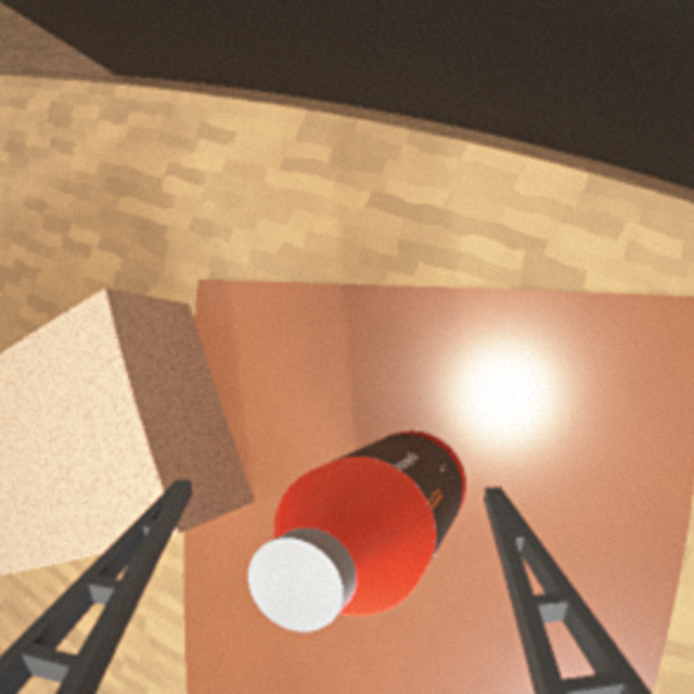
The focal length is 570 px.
the bottle @ (358, 531) camera range: 178 millimeters
real distance the bottle @ (358, 531) to the box @ (72, 439): 185 millimeters
closer to camera (pixel (143, 185) vs pixel (553, 297)): pixel (553, 297)
